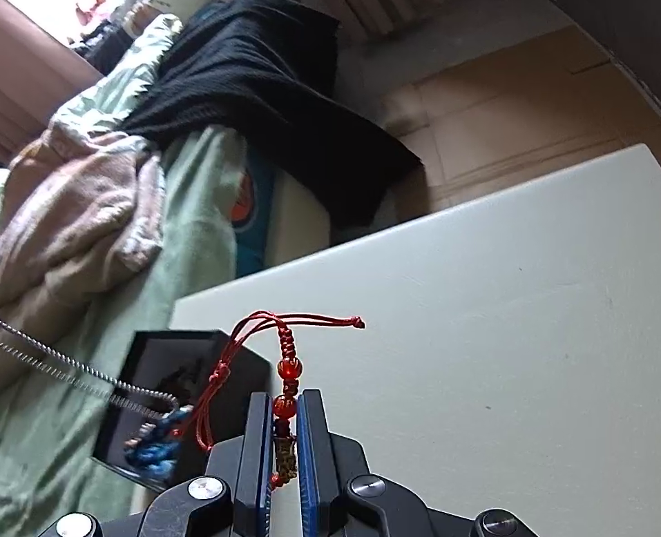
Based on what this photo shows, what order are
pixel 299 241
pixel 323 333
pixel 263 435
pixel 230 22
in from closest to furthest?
pixel 263 435 < pixel 323 333 < pixel 299 241 < pixel 230 22

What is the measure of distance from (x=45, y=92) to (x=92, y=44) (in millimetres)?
325

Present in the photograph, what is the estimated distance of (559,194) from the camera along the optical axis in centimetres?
24.1

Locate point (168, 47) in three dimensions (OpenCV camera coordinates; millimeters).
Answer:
(-448, -650, 1050)

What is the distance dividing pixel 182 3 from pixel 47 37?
608 millimetres

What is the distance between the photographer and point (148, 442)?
250 millimetres

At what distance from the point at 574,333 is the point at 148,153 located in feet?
2.10

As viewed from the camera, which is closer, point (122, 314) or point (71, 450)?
point (71, 450)

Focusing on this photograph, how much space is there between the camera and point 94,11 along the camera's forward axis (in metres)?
1.83

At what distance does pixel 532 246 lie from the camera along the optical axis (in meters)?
0.24

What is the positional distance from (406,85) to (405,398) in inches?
44.50

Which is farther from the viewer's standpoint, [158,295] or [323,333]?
[158,295]

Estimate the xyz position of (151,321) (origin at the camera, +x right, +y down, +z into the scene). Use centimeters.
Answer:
(-18.6, 5.4, 41.4)

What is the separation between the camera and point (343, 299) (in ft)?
0.96

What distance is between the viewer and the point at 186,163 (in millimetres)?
569

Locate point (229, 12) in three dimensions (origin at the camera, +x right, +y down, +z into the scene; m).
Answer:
(-0.232, -0.650, 0.908)

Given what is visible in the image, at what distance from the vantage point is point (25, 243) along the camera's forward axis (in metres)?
0.50

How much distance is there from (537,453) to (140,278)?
449 millimetres

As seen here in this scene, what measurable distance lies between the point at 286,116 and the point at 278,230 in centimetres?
21.1

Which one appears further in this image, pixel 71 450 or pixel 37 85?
pixel 37 85

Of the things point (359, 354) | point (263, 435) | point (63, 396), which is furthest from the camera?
point (63, 396)

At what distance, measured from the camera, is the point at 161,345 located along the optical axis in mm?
320

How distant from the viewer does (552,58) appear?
907 mm
